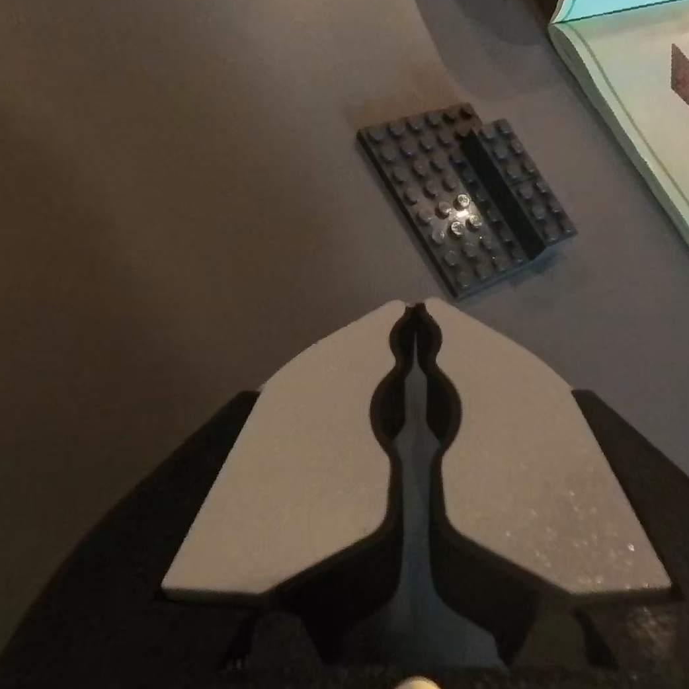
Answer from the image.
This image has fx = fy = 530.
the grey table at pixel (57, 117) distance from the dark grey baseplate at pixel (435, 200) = 11 centimeters
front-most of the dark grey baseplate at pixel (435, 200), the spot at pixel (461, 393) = the spot at pixel (461, 393)
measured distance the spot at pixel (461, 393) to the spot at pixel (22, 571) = 10 centimeters
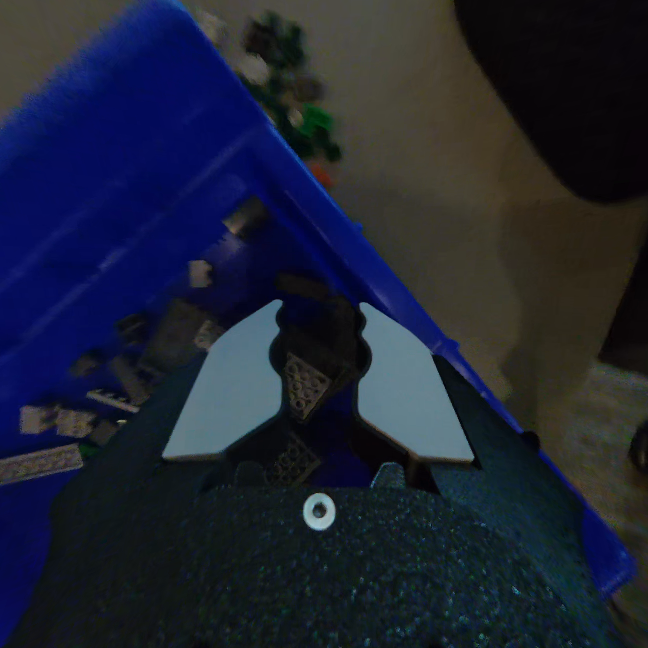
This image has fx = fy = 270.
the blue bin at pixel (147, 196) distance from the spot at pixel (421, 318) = 13 centimeters
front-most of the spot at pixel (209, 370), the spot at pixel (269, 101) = the spot at pixel (209, 370)
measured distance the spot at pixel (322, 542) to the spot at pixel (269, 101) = 21 centimeters
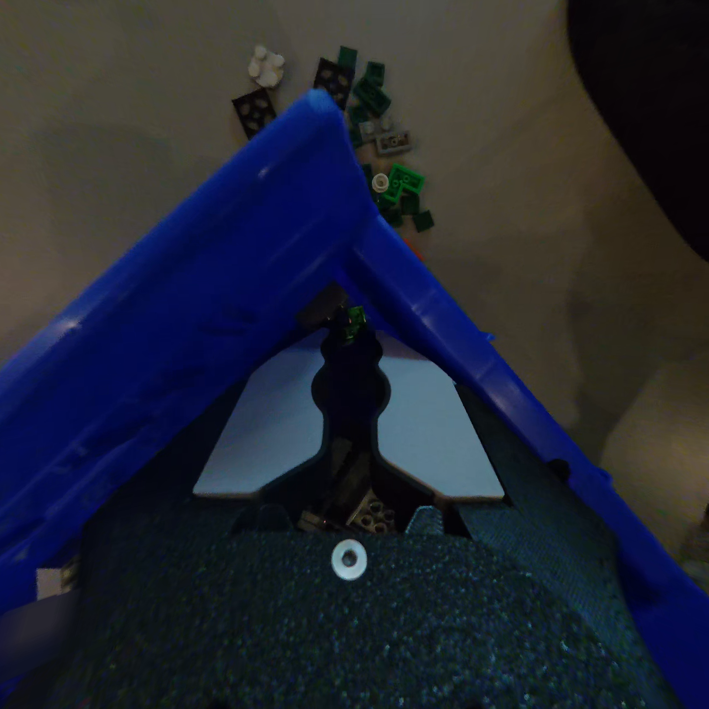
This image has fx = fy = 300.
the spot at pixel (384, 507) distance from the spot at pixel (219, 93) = 21 centimeters
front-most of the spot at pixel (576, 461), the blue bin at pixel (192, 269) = the blue bin at pixel (192, 269)
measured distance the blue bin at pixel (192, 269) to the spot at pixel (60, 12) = 17 centimeters
